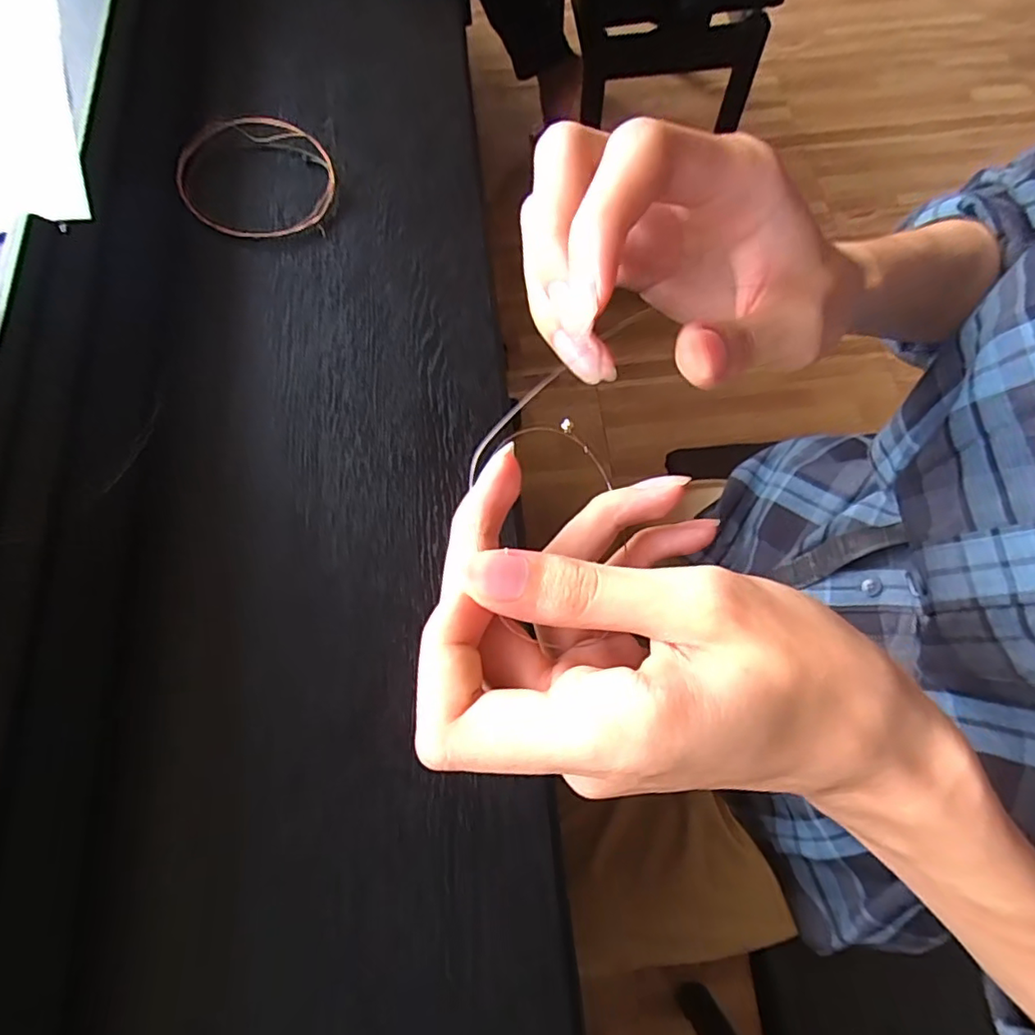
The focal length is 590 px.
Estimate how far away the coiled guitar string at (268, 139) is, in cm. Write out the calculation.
Edge pixels: (175, 180), (337, 180)
Real size ~ 10.4 cm
Size in pixels = 337 - 175 = 162 px
Depth = focal length * real size / size in pixels = 590 * 10.4 / 162 = 37.9 cm
